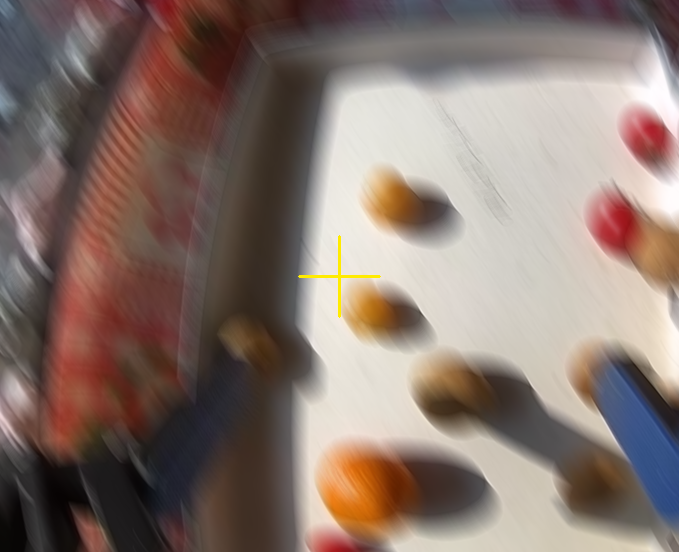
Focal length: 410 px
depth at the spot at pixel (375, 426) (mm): 170
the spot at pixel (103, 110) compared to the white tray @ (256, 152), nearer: white tray @ (256, 152)
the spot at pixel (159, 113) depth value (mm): 208
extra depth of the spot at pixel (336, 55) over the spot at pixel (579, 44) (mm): 44
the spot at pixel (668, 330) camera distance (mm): 135
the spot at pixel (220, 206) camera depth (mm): 186
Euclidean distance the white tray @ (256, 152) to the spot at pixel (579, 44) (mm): 174
